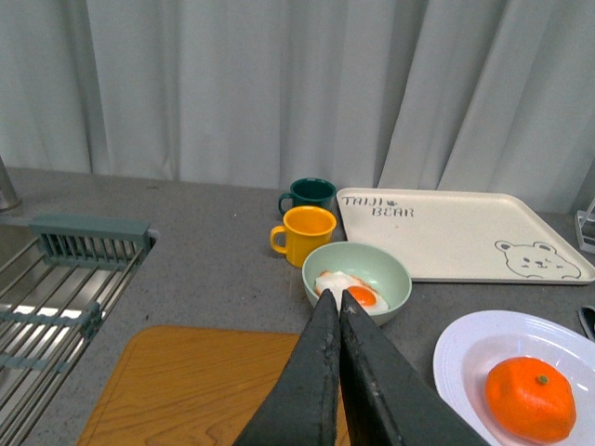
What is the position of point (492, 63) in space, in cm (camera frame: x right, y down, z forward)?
(32.1, -27.1, 60.4)

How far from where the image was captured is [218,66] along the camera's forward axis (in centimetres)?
64.3

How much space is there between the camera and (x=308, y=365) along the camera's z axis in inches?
2.74

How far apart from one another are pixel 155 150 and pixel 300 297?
1.496 feet

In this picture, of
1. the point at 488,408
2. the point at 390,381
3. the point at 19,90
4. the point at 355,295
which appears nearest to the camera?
the point at 390,381

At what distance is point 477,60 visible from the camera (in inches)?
24.73

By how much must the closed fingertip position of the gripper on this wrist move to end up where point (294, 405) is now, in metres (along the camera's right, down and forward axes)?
(-0.011, 0.011, -0.041)

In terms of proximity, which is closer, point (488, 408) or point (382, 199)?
point (488, 408)

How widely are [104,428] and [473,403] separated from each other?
1.159 feet

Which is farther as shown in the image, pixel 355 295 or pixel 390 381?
pixel 355 295

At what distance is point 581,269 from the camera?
590mm

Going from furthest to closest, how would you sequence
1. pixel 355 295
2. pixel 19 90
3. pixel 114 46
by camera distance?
1. pixel 19 90
2. pixel 114 46
3. pixel 355 295

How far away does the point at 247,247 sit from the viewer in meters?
0.593

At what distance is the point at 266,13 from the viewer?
59.0cm

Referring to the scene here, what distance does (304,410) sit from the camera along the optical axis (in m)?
0.060

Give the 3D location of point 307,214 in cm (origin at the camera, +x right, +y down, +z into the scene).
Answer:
(1.6, -2.2, 57.0)

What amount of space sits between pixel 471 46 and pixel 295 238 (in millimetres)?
441

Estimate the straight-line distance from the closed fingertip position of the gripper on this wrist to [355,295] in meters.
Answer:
0.378

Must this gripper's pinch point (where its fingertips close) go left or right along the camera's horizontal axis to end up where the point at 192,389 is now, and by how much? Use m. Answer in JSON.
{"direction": "left", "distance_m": 0.114}

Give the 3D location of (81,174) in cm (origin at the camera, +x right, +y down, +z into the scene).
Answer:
(-45.9, -11.6, 78.4)

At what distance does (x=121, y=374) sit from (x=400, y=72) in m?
0.613

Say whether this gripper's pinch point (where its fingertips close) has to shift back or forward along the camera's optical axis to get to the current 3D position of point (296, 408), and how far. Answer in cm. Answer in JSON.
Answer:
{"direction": "back", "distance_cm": 4.2}

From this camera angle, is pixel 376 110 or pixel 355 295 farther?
pixel 376 110

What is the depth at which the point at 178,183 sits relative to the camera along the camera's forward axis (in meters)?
0.772

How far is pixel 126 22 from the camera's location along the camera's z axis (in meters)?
0.609

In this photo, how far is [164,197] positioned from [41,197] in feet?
0.749

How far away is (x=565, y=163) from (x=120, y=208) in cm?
83.9
